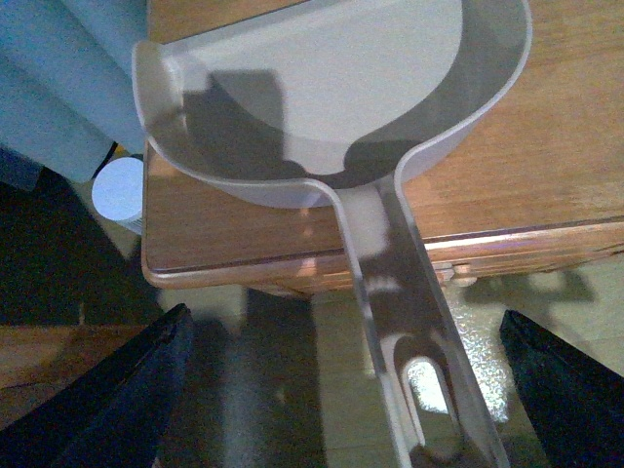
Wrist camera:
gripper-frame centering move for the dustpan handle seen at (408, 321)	Right by 3 centimeters, down by 3 centimeters.
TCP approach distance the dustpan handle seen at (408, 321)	3 centimeters.
